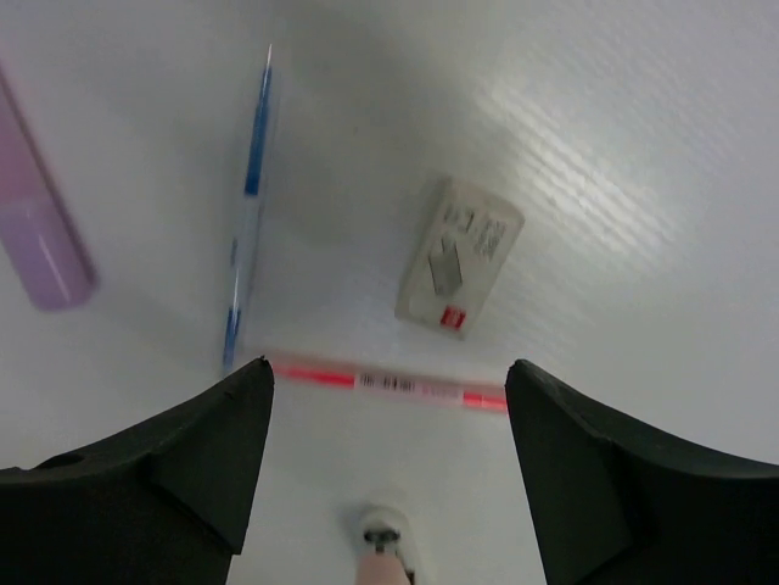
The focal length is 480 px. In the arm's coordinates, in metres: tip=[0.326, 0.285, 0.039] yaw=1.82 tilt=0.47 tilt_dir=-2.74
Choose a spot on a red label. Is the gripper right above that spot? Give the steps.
Red label: at (453, 318)
Where the gripper would land: (400, 304)
Error right in the image ≈ 0.022 m
Error up in the image ≈ -0.003 m
Image right, in the arm's axes = (cos(yaw), sin(yaw)) = (cos(1.82), sin(1.82)) = (-0.247, 0.969)
Image up, in the arm's axes = (-sin(yaw), cos(yaw)) = (-0.969, -0.247)
Move = error right * image right + error up * image up = 0.022 * (-0.247, 0.969) + (-0.003) * (-0.969, -0.247) = (-0.003, 0.022) m
Target = tip + move = (0.326, 0.285) + (-0.003, 0.022) = (0.323, 0.307) m
Distance to move = sqrt((-0.003)^2 + 0.022^2) = 0.022 m
Lined up (within 0.02 m)? 0.022 >= 0.02, so no
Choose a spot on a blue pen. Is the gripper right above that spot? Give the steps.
Blue pen: at (247, 232)
Where the gripper would land: (400, 304)
Error right in the image ≈ -0.061 m
Error up in the image ≈ 0.029 m
Image right, in the arm's axes = (cos(yaw), sin(yaw)) = (cos(1.82), sin(1.82)) = (-0.247, 0.969)
Image up, in the arm's axes = (-sin(yaw), cos(yaw)) = (-0.969, -0.247)
Move = error right * image right + error up * image up = -0.061 * (-0.247, 0.969) + 0.029 * (-0.969, -0.247) = (-0.013, -0.066) m
Target = tip + move = (0.326, 0.285) + (-0.013, -0.066) = (0.313, 0.219) m
Distance to move = sqrt((-0.013)^2 + (-0.066)^2) = 0.067 m
Lined up (within 0.02 m)? 0.067 >= 0.02, so no
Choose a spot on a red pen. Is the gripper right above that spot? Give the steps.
Red pen: at (402, 386)
Where the gripper would land: (400, 304)
Error right in the image ≈ 0.001 m
Error up in the image ≈ -0.042 m
Image right, in the arm's axes = (cos(yaw), sin(yaw)) = (cos(1.82), sin(1.82)) = (-0.247, 0.969)
Image up, in the arm's axes = (-sin(yaw), cos(yaw)) = (-0.969, -0.247)
Move = error right * image right + error up * image up = 0.001 * (-0.247, 0.969) + (-0.042) * (-0.969, -0.247) = (0.040, 0.011) m
Target = tip + move = (0.326, 0.285) + (0.040, 0.011) = (0.366, 0.296) m
Distance to move = sqrt(0.040^2 + 0.011^2) = 0.041 m
Lined up (within 0.02 m)? 0.041 >= 0.02, so no
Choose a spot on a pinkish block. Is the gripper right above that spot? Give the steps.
Pinkish block: at (384, 561)
Where the gripper would land: (400, 304)
Error right in the image ≈ -0.007 m
Error up in the image ≈ -0.130 m
Image right, in the arm's axes = (cos(yaw), sin(yaw)) = (cos(1.82), sin(1.82)) = (-0.247, 0.969)
Image up, in the arm's axes = (-sin(yaw), cos(yaw)) = (-0.969, -0.247)
Move = error right * image right + error up * image up = -0.007 * (-0.247, 0.969) + (-0.130) * (-0.969, -0.247) = (0.128, 0.025) m
Target = tip + move = (0.326, 0.285) + (0.128, 0.025) = (0.454, 0.310) m
Distance to move = sqrt(0.128^2 + 0.025^2) = 0.130 m
Lined up (within 0.02 m)? 0.130 >= 0.02, so no
